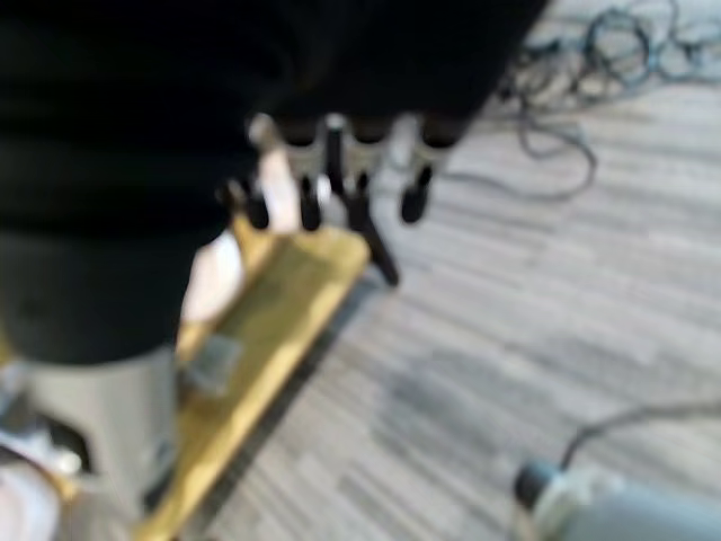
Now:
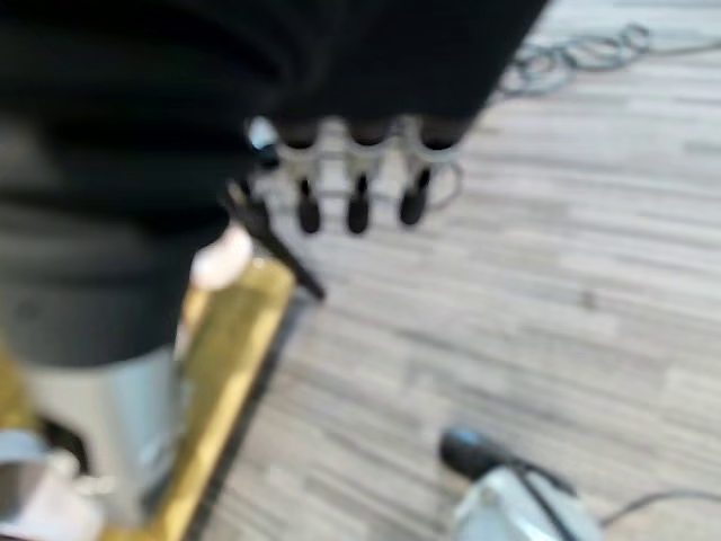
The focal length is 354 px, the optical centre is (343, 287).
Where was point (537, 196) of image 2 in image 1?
[698, 196]
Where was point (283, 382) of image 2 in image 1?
[334, 366]
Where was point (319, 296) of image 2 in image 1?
[392, 281]
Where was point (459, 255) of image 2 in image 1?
[577, 255]
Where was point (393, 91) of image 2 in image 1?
on the gripper
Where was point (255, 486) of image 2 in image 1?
[284, 471]
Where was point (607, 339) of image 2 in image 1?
out of view
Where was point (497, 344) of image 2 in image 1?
[617, 372]
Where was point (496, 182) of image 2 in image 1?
[640, 174]
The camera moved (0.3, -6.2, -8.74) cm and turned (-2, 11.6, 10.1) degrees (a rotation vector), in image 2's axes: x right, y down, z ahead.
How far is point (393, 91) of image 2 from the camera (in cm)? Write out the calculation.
In image 1: it moves with the camera, so can't triangulate
Estimated depth ≈ 8.4 cm
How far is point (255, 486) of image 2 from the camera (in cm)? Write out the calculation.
In image 1: (284, 471)
Lens distortion: small
Corrected for the turn = (284, 471) rotated by (2, -11.6, -10.1) degrees = (243, 478)
Parallax in x = 243 - 255 = -12 px
Pixels from centre = 243 - 343 = -100 px
Depth = (focal length * move right - pixels from centre * move ahead) / parallax = (354 * 0.3 - (-100) * (-8.74)) / (-12) = (106.2 - 874) / (-12) = -767.8 / (-12) = 64.0 cm
